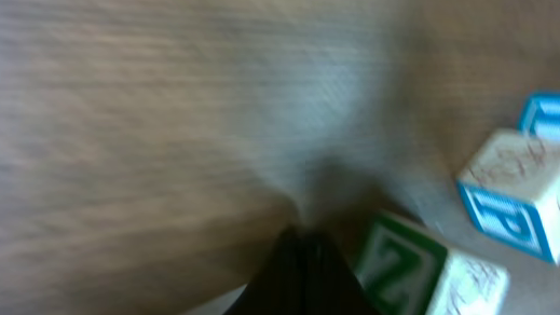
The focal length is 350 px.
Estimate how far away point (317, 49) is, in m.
0.096
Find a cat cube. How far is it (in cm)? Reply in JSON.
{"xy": [524, 180], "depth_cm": 11.6}
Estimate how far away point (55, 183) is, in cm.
7.0
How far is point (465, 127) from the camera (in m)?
0.131
